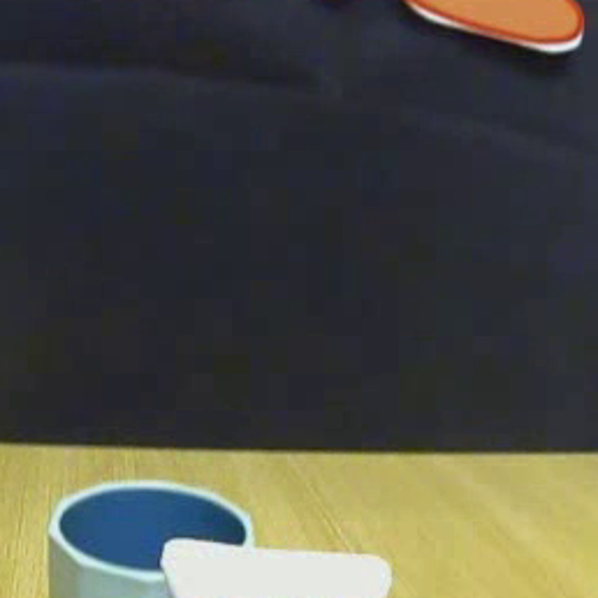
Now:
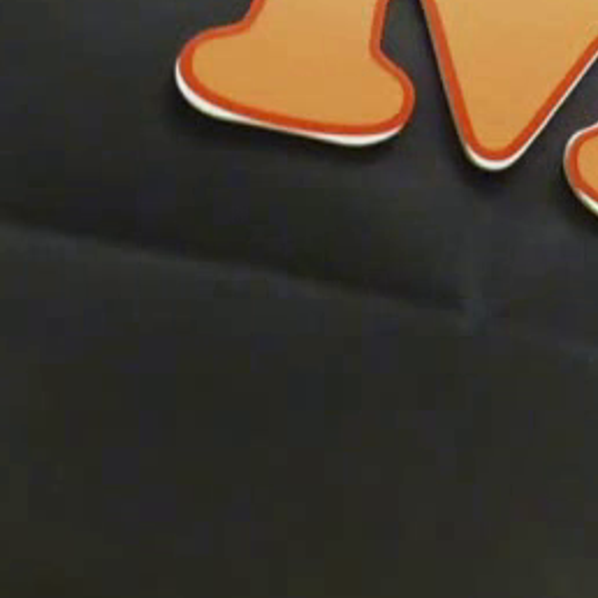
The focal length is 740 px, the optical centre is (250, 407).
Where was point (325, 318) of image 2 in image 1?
[216, 111]
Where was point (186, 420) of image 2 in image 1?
[118, 194]
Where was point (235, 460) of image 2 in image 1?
[158, 222]
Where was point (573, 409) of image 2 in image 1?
[426, 174]
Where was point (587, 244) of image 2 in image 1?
[423, 42]
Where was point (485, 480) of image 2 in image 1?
[359, 231]
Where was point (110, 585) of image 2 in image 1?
[72, 331]
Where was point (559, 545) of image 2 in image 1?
[431, 286]
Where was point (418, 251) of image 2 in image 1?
[284, 58]
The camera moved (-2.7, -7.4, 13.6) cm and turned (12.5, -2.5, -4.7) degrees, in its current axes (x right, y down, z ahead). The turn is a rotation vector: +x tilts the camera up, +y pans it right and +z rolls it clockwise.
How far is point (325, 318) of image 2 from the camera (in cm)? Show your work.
Same point in image 1: (216, 111)
Lens distortion: too large to triangulate
Depth ≈ 39.6 cm
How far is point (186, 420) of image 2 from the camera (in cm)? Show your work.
Same point in image 1: (118, 194)
Lens distortion: too large to triangulate
Depth ≈ 40.2 cm
